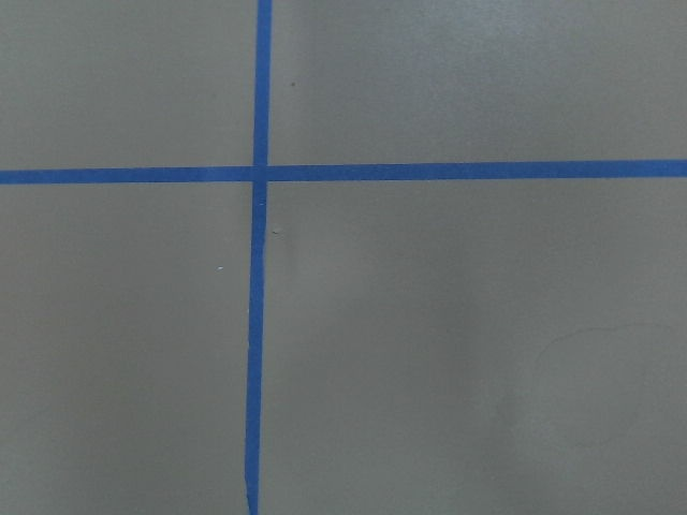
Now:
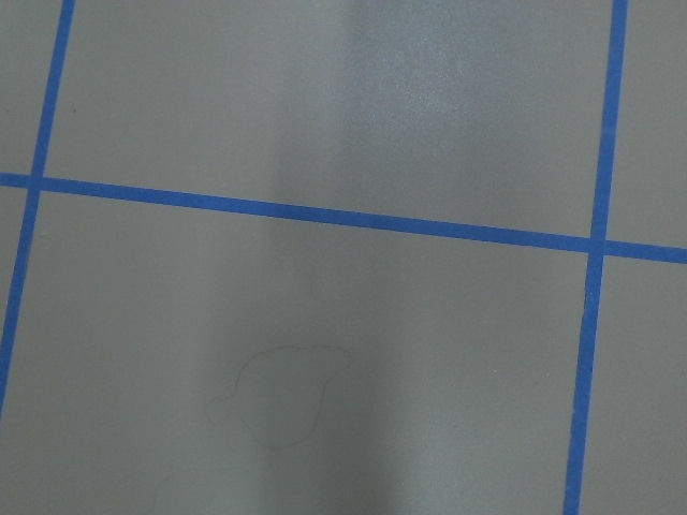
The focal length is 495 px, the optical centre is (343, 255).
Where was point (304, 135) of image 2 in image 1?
[577, 75]
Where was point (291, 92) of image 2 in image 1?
[554, 25]
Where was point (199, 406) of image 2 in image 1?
[487, 405]
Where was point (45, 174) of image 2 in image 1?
[268, 162]
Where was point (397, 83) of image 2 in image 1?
out of view
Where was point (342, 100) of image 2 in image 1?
[622, 24]
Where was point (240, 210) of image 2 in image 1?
[508, 176]
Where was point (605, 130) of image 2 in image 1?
out of view
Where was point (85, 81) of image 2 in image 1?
[297, 48]
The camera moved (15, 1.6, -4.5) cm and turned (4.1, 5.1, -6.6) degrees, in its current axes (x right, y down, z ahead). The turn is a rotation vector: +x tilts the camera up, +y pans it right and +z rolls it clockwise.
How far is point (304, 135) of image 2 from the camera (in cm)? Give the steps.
Same point in image 1: (577, 75)
Lens distortion: small
Without the rotation = (577, 75) rotated by (-4.1, -5.1, 6.6) degrees = (537, 144)
Parallax in x = 537 - 304 = 233 px
Pixels from centre = 537 - 343 = 194 px
Depth = (focal length * move right - pixels from centre * move ahead) / parallax = (495 * 15 - 194 * (-4.5)) / 233 = (7425 - (-873)) / 233 = 8298 / 233 = 35.6 cm
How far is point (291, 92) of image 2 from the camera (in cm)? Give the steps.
Same point in image 1: (554, 25)
Lens distortion: small
Without the rotation = (554, 25) rotated by (-4.1, -5.1, 6.6) degrees = (520, 95)
Parallax in x = 520 - 291 = 229 px
Pixels from centre = 520 - 343 = 177 px
Depth = (focal length * move right - pixels from centre * move ahead) / parallax = (495 * 15 - 177 * (-4.5)) / 229 = (7425 - (-796.5)) / 229 = 8221.5 / 229 = 35.9 cm
